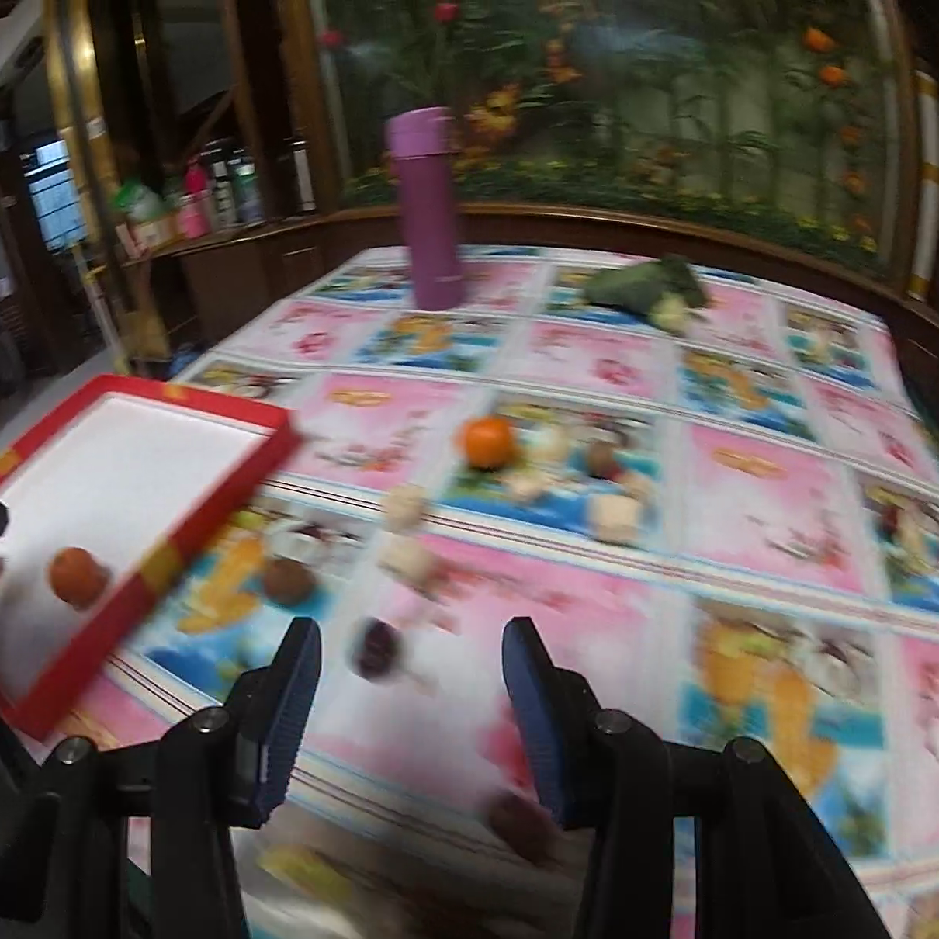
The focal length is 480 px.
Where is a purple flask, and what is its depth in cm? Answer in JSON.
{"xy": [416, 134], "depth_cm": 35.0}
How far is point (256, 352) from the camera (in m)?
0.454
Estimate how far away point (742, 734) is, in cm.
14.7
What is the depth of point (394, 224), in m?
1.276
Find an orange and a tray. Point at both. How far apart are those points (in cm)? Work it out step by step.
Orange: at (485, 435), depth: about 26.7 cm
Tray: at (136, 467), depth: about 32.2 cm
Difference in the image plane: about 25.1 cm
Depth difference = 32.2 - 26.7 = 5.5 cm
Distance = sqrt(difference in the image plane^2 + depth difference^2) = sqrt(25.1^2 + 5.5^2) = 25.7 cm
